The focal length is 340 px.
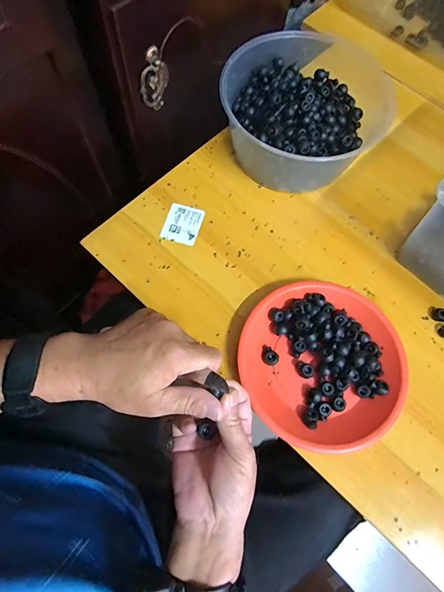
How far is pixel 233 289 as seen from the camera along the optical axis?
457 mm

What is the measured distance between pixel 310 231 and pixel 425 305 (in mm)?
182

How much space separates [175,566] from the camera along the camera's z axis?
0.286 m

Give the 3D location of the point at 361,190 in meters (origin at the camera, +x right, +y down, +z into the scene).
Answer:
(0.211, -0.159, 0.517)

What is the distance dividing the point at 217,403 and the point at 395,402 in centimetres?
22.4

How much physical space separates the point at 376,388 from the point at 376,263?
17.5cm

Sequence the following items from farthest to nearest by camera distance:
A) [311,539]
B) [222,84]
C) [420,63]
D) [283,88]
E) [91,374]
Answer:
[420,63] → [283,88] → [222,84] → [311,539] → [91,374]

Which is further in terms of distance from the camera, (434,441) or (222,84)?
(222,84)

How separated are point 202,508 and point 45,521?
131 mm

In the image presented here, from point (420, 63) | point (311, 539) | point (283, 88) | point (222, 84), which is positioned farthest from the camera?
point (420, 63)

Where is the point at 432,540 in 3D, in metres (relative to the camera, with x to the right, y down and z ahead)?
(0.225, 0.261, 0.366)

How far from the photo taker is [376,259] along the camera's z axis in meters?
0.477

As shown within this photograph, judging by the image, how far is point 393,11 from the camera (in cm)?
63.8

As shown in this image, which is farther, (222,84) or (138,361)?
(222,84)

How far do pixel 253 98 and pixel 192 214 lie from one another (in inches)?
7.50

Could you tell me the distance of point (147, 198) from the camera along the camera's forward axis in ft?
1.624

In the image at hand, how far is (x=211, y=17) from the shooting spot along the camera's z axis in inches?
19.06

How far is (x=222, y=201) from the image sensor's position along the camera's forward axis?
1.645ft

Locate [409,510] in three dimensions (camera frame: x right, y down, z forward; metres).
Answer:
(0.206, 0.236, 0.376)

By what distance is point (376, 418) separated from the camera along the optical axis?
389 millimetres

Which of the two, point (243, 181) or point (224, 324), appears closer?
point (224, 324)

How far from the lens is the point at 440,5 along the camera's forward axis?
0.628 metres

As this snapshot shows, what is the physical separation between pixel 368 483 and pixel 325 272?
25.8cm
